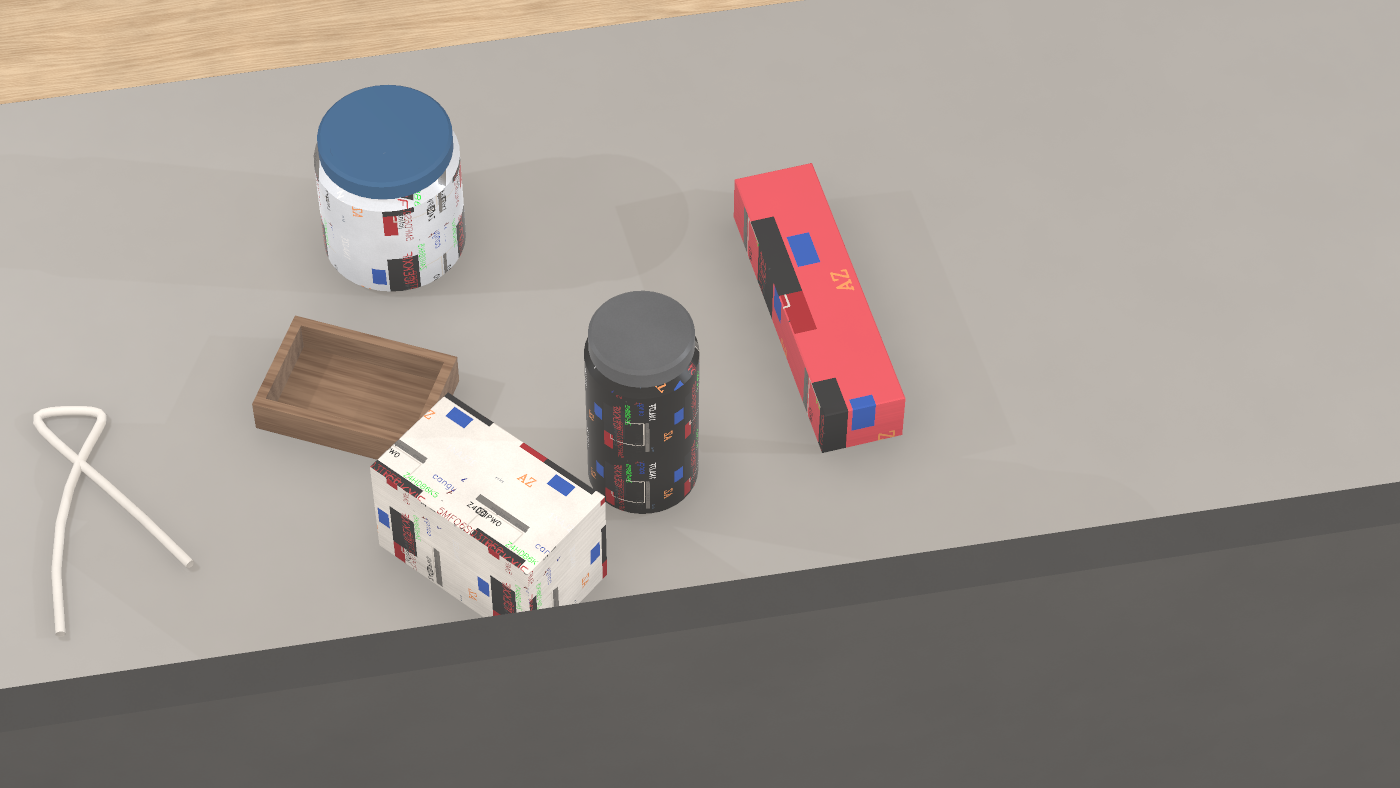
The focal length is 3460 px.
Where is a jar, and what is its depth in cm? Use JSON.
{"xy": [390, 188], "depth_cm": 201.3}
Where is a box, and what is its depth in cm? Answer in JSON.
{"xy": [488, 514], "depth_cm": 189.8}
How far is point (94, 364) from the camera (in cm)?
205.7
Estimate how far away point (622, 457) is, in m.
1.95
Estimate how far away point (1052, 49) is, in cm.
221.2
